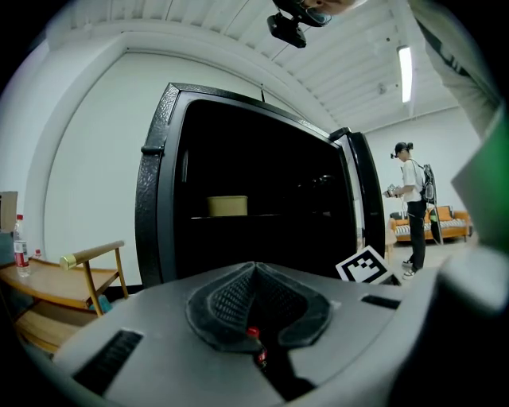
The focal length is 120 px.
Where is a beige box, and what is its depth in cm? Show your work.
Location: (226, 206)
Endpoints: (208, 206), (246, 206)
Apparent size = 246 - 208 = 38 px
True size ~ 8.7 cm
Distance from the camera = focal length * true size / apparent size = 120 * 8.7 / 38 = 27.5 cm
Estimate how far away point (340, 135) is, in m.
0.234
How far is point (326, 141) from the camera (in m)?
0.223
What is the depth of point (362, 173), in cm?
21.2
